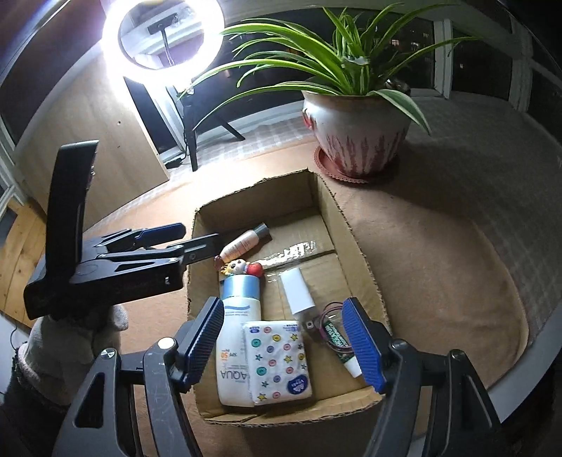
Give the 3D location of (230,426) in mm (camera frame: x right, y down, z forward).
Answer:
(-56, 199, 168)

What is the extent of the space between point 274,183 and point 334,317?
0.176m

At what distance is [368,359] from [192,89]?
53.3cm

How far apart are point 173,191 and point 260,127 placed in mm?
280

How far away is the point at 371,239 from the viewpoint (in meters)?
0.260

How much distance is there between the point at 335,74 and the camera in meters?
0.199

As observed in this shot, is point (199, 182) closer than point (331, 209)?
No

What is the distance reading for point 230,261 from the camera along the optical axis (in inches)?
10.87

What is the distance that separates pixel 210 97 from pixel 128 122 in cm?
21.3

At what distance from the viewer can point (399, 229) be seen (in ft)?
0.841

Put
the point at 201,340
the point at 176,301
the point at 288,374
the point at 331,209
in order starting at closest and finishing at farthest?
1. the point at 201,340
2. the point at 288,374
3. the point at 331,209
4. the point at 176,301

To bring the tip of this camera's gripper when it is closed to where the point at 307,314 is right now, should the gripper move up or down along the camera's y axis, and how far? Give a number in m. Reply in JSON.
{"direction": "down", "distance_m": 0.031}

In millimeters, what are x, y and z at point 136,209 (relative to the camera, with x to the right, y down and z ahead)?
(-365, -85, 449)

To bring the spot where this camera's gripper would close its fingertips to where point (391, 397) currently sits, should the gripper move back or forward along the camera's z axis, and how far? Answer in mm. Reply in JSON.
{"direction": "back", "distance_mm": 82}

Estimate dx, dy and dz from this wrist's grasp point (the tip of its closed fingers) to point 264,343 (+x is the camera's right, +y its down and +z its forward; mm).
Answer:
(-16, 49, 43)

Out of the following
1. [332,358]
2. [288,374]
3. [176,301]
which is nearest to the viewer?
[288,374]

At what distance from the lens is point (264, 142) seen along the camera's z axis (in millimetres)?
463

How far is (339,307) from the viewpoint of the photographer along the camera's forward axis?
220mm

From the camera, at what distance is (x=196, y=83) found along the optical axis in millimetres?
179

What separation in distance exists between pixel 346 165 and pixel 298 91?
379mm

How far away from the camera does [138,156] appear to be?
422mm

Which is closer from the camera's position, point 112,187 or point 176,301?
point 176,301

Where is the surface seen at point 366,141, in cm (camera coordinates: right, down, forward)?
(10.6, -12.8, 23.7)

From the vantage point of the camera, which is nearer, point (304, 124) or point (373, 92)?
point (373, 92)

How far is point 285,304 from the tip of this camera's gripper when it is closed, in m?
0.112

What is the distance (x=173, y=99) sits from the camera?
0.419 m

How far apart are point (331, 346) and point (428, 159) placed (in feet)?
1.187
